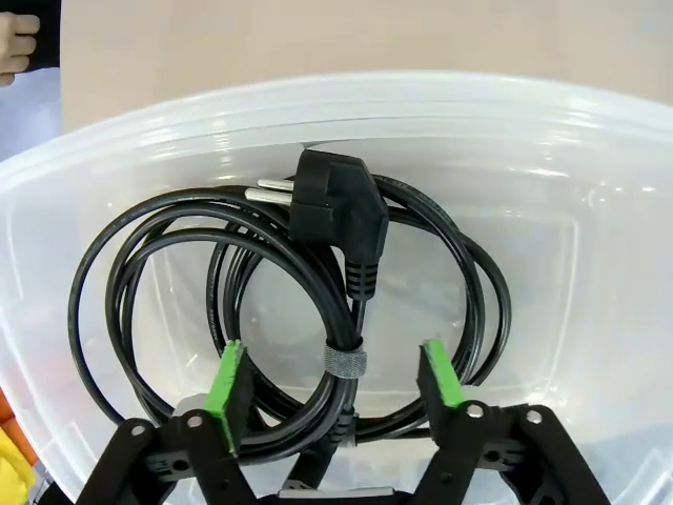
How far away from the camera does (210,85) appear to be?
0.184 meters

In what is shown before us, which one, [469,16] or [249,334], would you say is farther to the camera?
[249,334]

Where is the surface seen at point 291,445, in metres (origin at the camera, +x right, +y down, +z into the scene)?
(-0.023, 0.094, 0.176)

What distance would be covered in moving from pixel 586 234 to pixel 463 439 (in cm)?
14.3

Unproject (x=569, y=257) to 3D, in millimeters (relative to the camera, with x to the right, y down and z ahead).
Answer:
(124, -1, 177)

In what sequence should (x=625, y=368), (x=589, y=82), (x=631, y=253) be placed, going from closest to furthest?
(x=589, y=82) < (x=631, y=253) < (x=625, y=368)

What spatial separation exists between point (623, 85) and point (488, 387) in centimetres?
19.2

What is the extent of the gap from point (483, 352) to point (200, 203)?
0.165 meters

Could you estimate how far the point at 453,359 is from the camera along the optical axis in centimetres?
18.5

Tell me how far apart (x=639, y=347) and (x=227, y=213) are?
0.269m

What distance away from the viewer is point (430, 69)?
0.547 ft

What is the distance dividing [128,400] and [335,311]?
0.548ft

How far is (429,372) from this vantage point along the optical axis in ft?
0.413

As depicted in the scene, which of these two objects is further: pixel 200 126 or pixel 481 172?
pixel 481 172

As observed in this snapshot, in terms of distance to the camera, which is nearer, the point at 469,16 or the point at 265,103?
the point at 265,103

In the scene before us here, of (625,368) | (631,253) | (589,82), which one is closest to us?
(589,82)

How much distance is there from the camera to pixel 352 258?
0.150 m

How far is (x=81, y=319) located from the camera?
0.185 m

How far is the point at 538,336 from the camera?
193 millimetres

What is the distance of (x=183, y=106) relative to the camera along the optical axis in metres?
0.078

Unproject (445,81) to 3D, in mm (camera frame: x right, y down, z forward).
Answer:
(21, -35, 67)

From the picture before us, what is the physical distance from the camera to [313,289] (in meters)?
0.155

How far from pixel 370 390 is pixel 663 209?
0.211m
